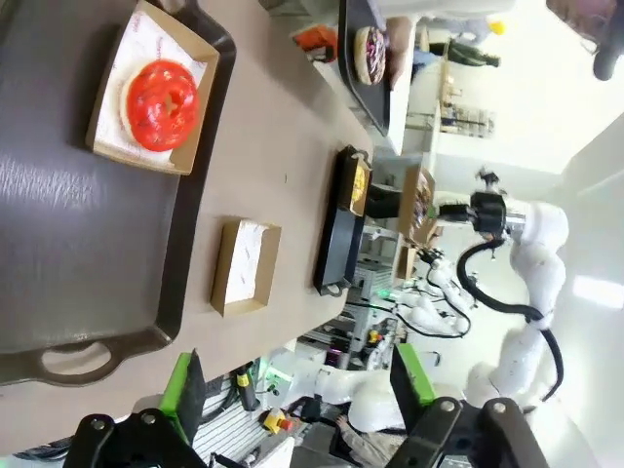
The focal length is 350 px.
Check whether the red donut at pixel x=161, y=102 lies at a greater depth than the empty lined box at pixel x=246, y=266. No.
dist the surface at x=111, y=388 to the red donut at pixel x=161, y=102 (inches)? Roughly 12.6 inches.
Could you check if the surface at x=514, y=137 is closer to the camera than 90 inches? No.
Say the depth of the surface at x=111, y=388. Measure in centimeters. Roughly 34.2 centimeters.
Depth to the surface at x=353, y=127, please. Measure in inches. Roughly 36.3 inches.
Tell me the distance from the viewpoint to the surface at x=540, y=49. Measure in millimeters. Roughly 3506 millimeters.
